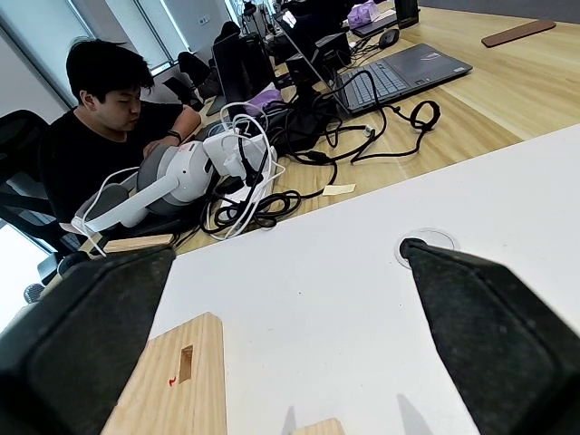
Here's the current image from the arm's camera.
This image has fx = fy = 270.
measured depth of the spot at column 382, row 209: 345 millimetres
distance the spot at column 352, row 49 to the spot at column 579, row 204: 1076 millimetres
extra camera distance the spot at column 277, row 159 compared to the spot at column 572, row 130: 289 millimetres
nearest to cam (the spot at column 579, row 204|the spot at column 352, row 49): the spot at column 579, row 204
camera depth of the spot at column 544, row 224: 248 millimetres
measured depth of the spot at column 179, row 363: 259 millimetres
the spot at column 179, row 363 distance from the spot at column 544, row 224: 359 millimetres
